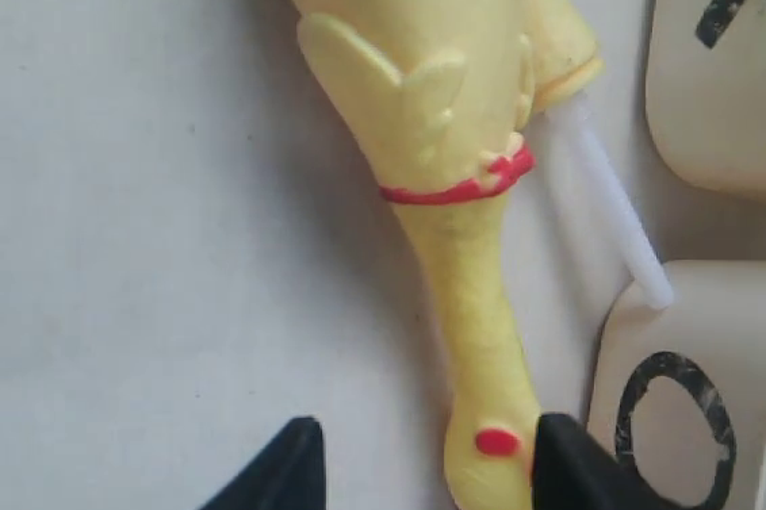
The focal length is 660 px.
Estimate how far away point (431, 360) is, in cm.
26.6
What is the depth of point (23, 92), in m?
0.188
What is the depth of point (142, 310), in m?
0.208
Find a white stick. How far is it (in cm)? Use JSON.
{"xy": [570, 118], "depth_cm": 26.2}
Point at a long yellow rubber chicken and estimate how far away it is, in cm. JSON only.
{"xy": [435, 76], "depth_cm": 17.8}
